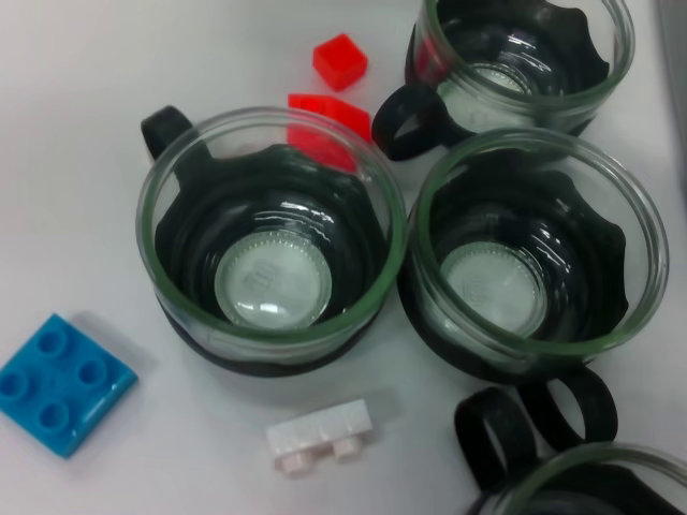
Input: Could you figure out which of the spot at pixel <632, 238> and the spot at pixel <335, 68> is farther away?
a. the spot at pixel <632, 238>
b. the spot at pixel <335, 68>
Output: b
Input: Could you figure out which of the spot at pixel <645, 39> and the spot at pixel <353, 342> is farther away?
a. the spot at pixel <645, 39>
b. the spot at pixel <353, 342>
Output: a
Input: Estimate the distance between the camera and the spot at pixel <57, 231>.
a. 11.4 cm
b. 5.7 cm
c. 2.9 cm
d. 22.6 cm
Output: d
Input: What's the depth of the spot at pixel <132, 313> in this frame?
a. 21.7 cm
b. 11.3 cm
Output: a
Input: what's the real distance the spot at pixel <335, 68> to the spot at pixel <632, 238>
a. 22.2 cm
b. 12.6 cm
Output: b
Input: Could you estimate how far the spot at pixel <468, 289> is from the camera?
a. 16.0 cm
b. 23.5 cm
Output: b
